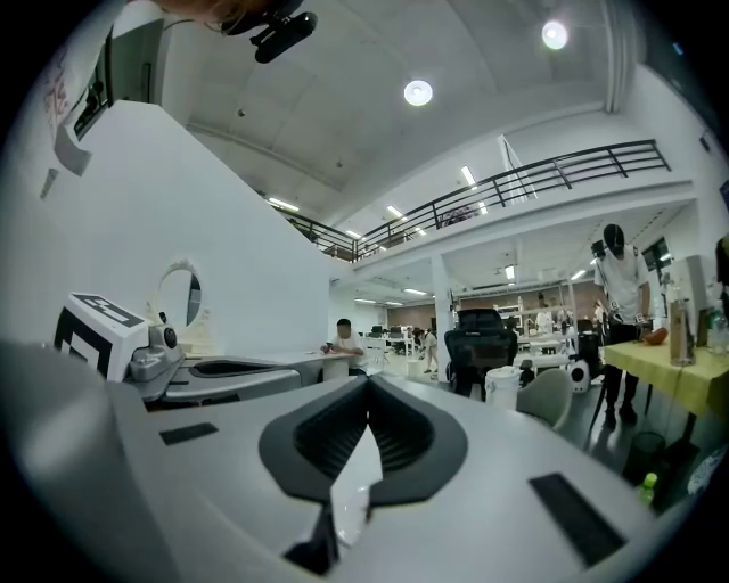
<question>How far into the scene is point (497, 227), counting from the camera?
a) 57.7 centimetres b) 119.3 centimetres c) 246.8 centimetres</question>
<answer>c)</answer>
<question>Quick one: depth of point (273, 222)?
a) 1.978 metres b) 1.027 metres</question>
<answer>a)</answer>
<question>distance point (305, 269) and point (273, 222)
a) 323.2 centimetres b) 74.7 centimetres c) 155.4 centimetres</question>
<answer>b)</answer>
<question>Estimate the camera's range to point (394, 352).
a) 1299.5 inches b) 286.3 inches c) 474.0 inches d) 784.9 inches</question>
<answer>b)</answer>
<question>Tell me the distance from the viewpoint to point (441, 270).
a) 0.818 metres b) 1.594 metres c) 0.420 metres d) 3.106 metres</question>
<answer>d)</answer>
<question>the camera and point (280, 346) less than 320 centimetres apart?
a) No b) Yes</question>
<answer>b)</answer>
